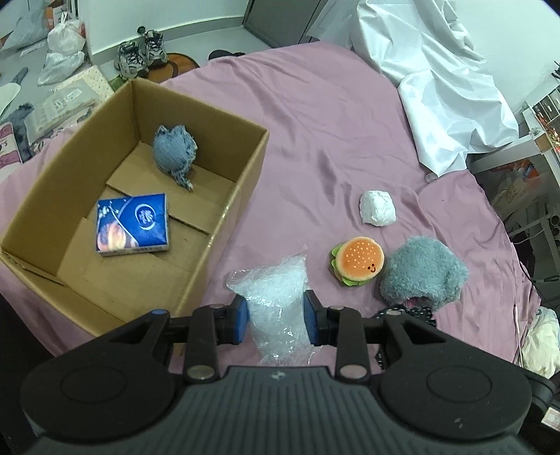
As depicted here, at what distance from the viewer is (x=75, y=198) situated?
188 mm

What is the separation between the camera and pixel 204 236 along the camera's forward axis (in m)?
0.248

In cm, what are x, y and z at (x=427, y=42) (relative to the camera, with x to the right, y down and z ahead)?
(41.6, -53.1, 48.3)

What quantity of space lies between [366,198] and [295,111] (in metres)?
0.164

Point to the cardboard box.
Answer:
(224, 217)

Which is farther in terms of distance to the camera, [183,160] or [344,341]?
[183,160]

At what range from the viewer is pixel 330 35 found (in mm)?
595

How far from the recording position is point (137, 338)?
8.0cm

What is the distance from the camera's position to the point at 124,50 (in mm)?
729

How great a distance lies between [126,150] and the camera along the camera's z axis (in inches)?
9.62

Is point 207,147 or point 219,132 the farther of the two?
point 207,147

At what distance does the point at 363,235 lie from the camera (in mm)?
301

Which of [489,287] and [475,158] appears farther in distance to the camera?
[475,158]

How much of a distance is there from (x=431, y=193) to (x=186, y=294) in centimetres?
39.1

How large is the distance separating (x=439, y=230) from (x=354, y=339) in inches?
14.08

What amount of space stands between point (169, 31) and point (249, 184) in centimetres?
130.4

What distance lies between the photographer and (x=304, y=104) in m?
0.362

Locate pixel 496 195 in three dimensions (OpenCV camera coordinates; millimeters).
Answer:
(759, -133, 660)
